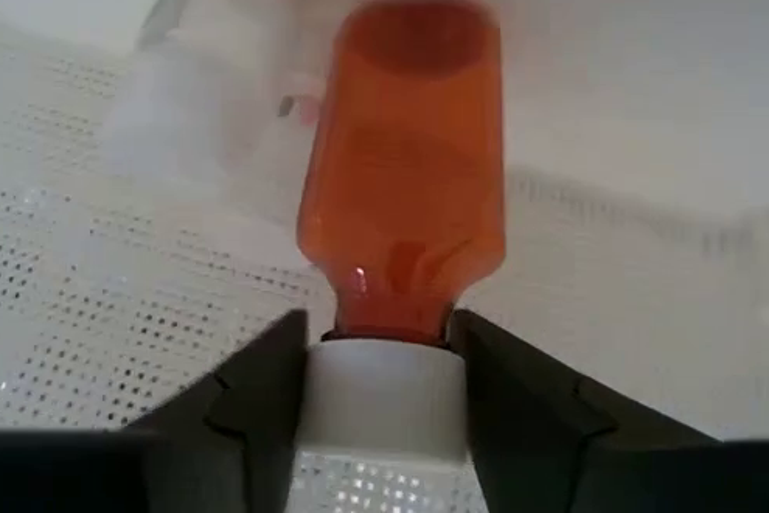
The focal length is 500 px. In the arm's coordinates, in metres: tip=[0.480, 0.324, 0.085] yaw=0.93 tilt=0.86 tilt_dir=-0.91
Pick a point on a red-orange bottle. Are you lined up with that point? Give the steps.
Red-orange bottle: pixel (404, 156)
Going straight down, the gripper lands at: (443, 76)
Offset right in the image ~ -0.004 m
Offset up in the image ~ 0.023 m (measured parallel to the ground, though from here the point appears below the landing spot)
Image right, in the arm's axes = (cos(yaw), sin(yaw)) = (cos(0.93), sin(0.93)) = (0.598, 0.802)
Image up, in the arm's axes = (-sin(yaw), cos(yaw)) = (-0.802, 0.598)
Move = offset right * image right + offset up * image up = -0.004 * (0.598, 0.802) + 0.023 * (-0.802, 0.598) = (-0.021, 0.011) m
Target = tip + move = (0.480, 0.324) + (-0.021, 0.011) = (0.459, 0.335) m
Length of the move = sqrt((-0.021)**2 + 0.011**2) = 0.024 m
Lined up (within 0.02 m)? 0.024 >= 0.02, so no
